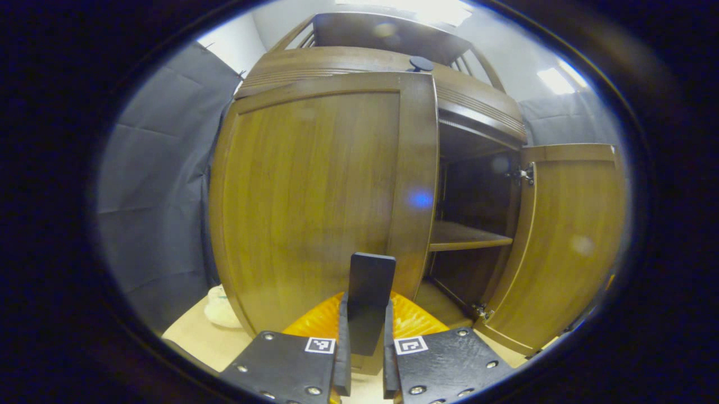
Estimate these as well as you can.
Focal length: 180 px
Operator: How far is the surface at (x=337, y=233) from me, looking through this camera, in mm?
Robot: 139 mm
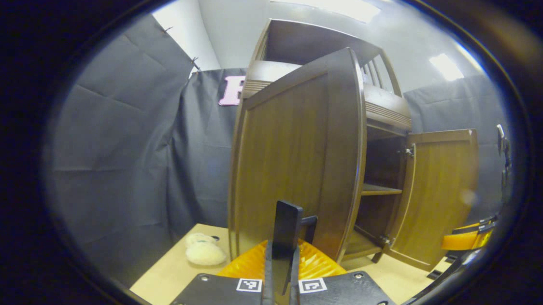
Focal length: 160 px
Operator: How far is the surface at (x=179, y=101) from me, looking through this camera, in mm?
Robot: 602 mm
